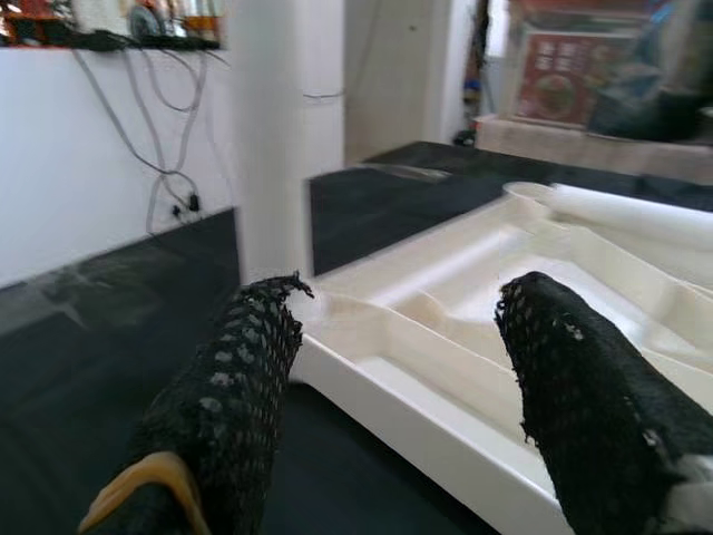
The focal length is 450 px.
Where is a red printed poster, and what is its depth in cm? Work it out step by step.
Pixel: (568, 66)
Opposite edges: (522, 70), (606, 82)
Span in the image = √((606 − 522)² + (82 − 70)²) = 85 px
True span ≈ 16.7 cm
Depth = focal length × true span / span in the image = 450 × 16.7 / 85 = 88.4 cm
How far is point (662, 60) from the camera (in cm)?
83.8
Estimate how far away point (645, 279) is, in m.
0.30
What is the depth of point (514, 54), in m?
0.97
